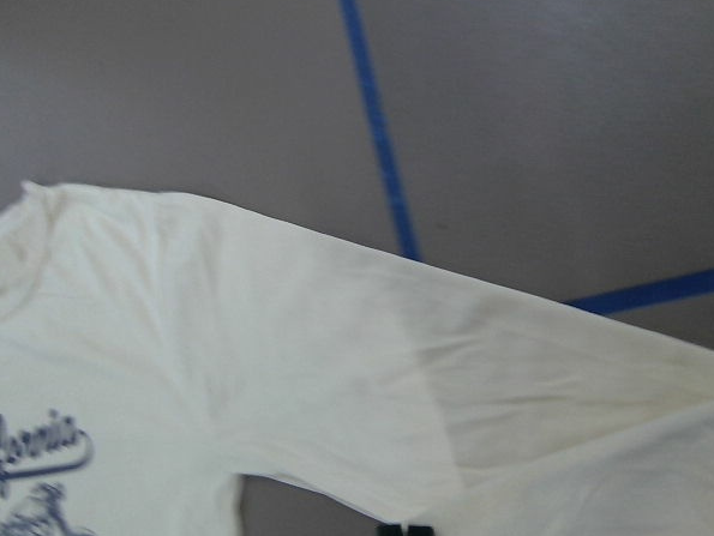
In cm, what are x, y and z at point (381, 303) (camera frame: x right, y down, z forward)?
(1.3, 2.0, 30.4)

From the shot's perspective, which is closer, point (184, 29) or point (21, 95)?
point (184, 29)

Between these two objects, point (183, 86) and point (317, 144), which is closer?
point (317, 144)

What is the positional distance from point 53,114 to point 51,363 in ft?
0.609

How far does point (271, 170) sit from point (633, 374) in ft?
0.735

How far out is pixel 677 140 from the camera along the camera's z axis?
9.88 inches

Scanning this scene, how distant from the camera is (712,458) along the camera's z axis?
0.763 feet

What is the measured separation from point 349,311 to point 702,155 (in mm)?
187

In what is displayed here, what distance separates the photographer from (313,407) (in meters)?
0.319

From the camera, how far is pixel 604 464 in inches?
9.67

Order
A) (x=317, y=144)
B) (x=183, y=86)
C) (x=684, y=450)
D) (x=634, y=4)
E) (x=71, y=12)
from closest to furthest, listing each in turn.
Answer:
(x=684, y=450) < (x=634, y=4) < (x=317, y=144) < (x=183, y=86) < (x=71, y=12)

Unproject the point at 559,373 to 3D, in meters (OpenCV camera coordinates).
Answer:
(0.097, 0.050, 0.266)

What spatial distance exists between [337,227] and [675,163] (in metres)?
0.171

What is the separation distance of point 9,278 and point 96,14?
0.208 metres

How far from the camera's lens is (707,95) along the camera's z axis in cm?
24.6

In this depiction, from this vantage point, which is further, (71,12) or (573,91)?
(71,12)

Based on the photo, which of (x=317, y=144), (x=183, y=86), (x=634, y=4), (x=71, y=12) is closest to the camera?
(x=634, y=4)

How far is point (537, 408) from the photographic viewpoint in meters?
0.269

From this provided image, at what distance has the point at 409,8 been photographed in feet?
0.993

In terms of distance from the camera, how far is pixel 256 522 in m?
0.346

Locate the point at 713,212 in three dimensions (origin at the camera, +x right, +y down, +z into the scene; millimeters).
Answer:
(158, -24, 245)

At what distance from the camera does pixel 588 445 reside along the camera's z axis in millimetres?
250

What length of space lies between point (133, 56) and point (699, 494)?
1.354 feet
